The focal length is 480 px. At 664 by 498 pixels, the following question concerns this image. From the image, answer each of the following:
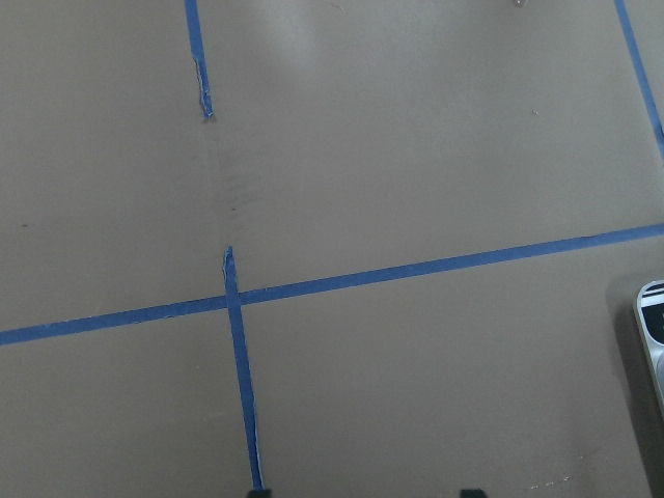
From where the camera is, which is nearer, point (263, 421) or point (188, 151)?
point (263, 421)

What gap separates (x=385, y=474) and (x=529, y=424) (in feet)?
0.401

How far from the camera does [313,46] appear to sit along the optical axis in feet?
1.368

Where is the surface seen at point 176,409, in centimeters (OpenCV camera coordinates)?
(-11.4, 11.6, 35.5)

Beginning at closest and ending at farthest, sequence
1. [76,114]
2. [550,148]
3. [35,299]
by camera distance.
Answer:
[35,299] → [76,114] → [550,148]

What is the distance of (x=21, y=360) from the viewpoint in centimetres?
34.8

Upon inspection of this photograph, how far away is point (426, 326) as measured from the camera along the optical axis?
0.387 metres

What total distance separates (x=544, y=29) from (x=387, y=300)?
0.295 m

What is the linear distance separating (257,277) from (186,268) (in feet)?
0.181

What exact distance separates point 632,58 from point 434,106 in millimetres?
204

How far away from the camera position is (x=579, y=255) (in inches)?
16.24

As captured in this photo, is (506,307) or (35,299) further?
(506,307)

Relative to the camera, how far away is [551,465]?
1.245 feet

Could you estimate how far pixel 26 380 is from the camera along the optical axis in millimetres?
346

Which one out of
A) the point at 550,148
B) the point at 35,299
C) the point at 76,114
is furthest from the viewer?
the point at 550,148

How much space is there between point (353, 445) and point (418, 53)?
33.4cm

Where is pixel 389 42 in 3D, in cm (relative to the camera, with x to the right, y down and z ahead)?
(5.0, -18.5, 42.6)

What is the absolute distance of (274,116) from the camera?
1.319 feet

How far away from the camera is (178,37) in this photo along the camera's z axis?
0.404 meters

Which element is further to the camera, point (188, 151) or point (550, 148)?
point (550, 148)

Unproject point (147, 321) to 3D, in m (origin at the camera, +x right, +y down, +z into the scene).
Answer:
(-0.139, 0.052, 0.363)

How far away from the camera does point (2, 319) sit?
0.351 metres

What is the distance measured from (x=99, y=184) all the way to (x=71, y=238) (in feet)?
0.152
